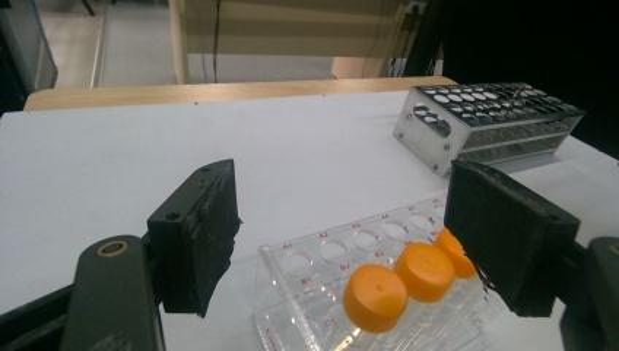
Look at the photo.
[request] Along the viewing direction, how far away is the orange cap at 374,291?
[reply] Around 10.7 centimeters
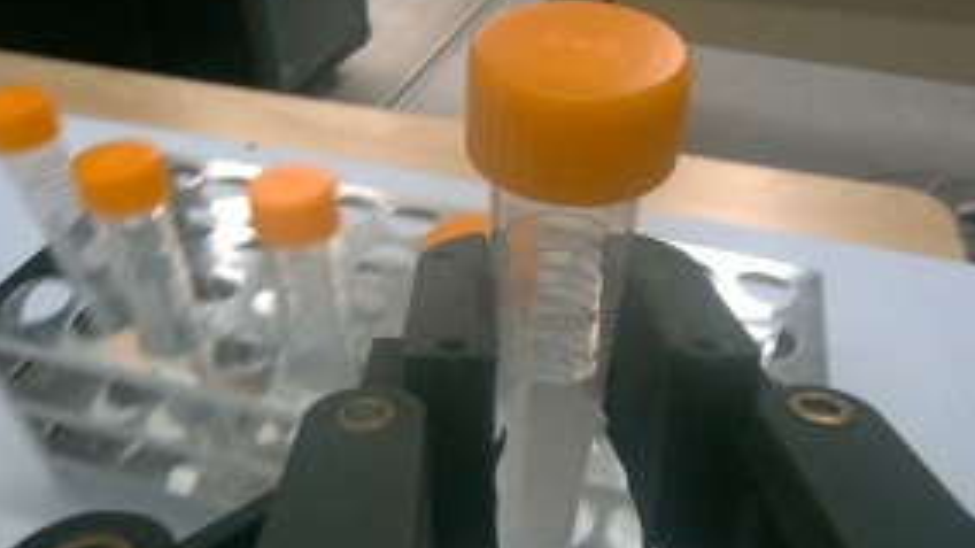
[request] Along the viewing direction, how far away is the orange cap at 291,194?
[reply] Around 16.7 centimeters
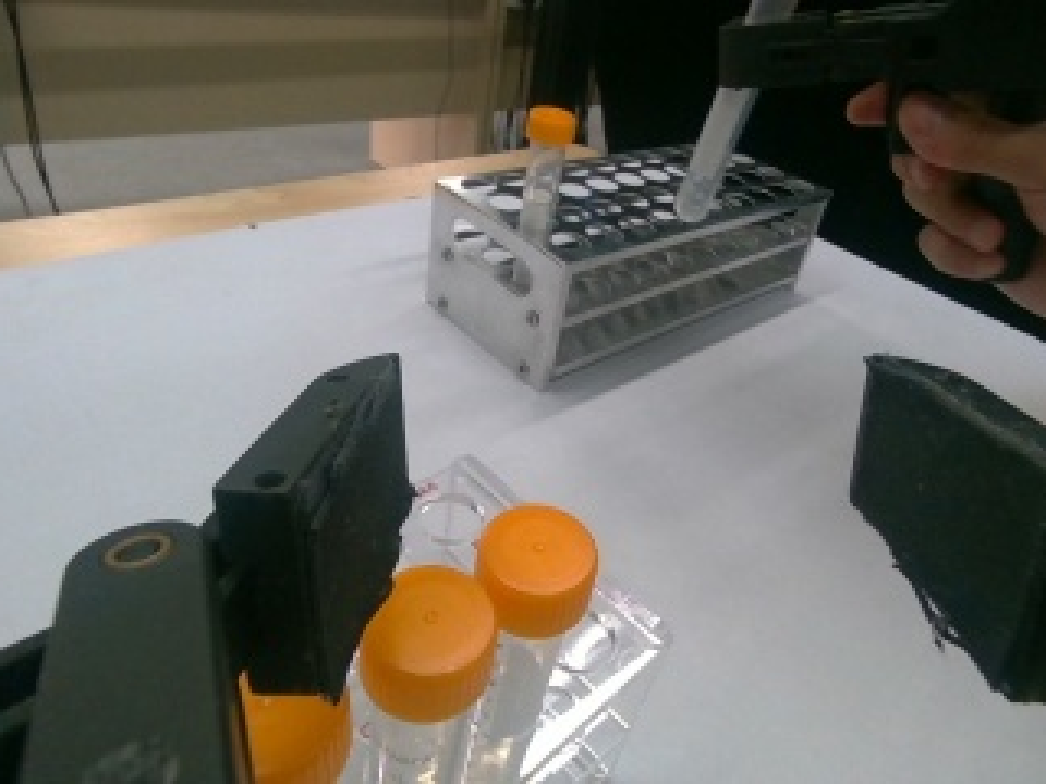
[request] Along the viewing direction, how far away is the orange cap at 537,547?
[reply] Around 12.0 centimeters
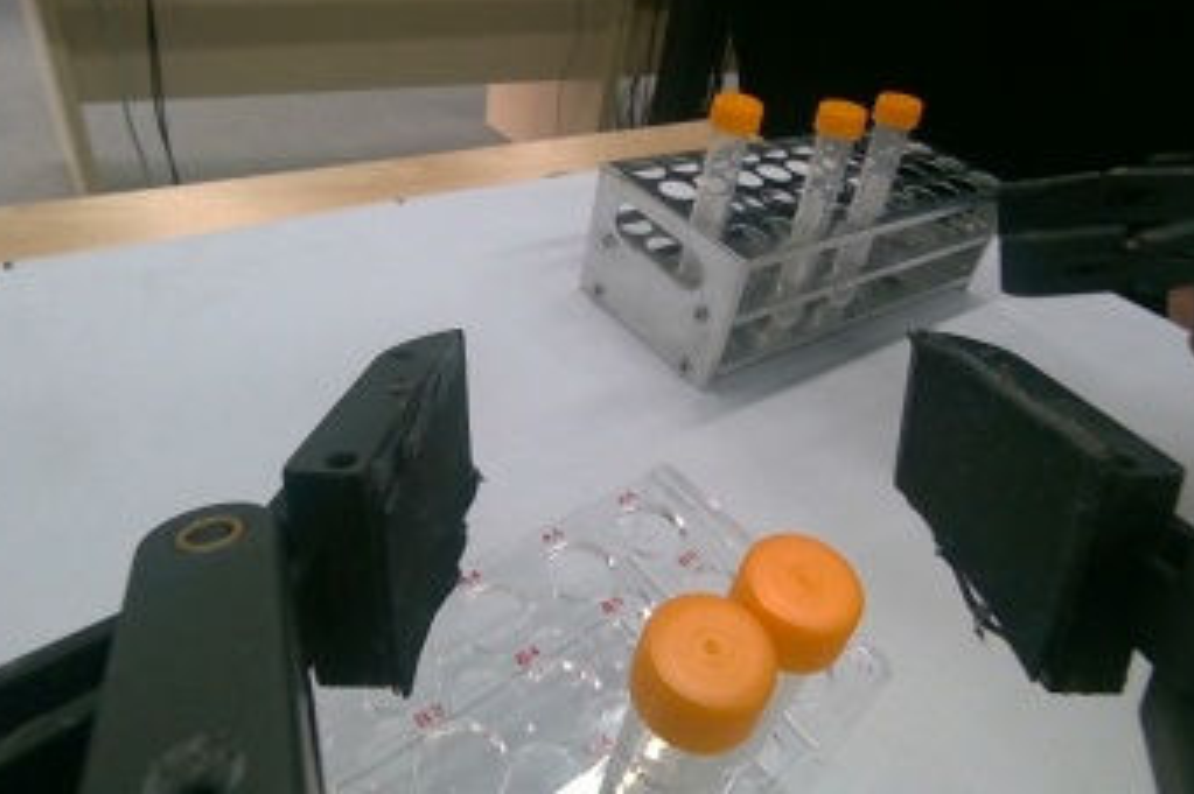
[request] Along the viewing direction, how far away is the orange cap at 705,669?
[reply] Around 10.9 centimeters
